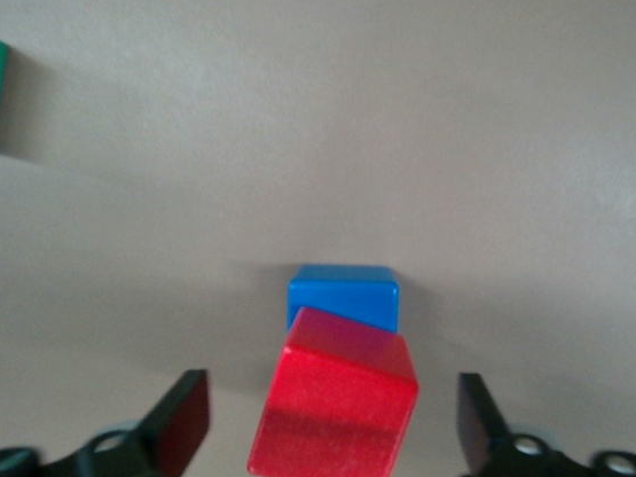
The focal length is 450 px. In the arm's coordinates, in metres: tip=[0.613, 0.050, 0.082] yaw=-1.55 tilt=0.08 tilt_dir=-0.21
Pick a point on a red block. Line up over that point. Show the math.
Red block: pixel (335, 413)
Where the gripper would land: (338, 385)
Offset right in the image: about -0.001 m
Offset up in the image: about -0.004 m
Image right, in the arm's axes = (cos(yaw), sin(yaw)) = (cos(-1.55), sin(-1.55)) = (0.021, -1.000)
Image up, in the arm's axes = (-sin(yaw), cos(yaw)) = (1.000, 0.021)
Move = offset right * image right + offset up * image up = -0.001 * (0.021, -1.000) + (-0.004) * (1.000, 0.021) = (-0.004, 0.001) m
New position = tip + move = (0.613, 0.050) + (-0.004, 0.001) = (0.609, 0.051) m
Length of the move = sqrt((-0.004)^2 + 0.001^2) = 0.004 m
Lined up to begin with (within 0.02 m)? 0.004 < 0.02, so yes
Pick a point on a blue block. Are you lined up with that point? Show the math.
Blue block: pixel (342, 294)
Where the gripper would land: (338, 385)
Offset right in the image: about 0.001 m
Offset up in the image: about 0.027 m
Image right, in the arm's axes = (cos(yaw), sin(yaw)) = (cos(-1.55), sin(-1.55)) = (0.021, -1.000)
Image up, in the arm's axes = (-sin(yaw), cos(yaw)) = (1.000, 0.021)
Move = offset right * image right + offset up * image up = 0.001 * (0.021, -1.000) + 0.027 * (1.000, 0.021) = (0.027, 0.000) m
New position = tip + move = (0.613, 0.050) + (0.027, 0.000) = (0.640, 0.050) m
Length of the move = sqrt(0.027^2 + 0.000^2) = 0.027 m
Lined up (within 0.02 m)? 0.027 >= 0.02, so no
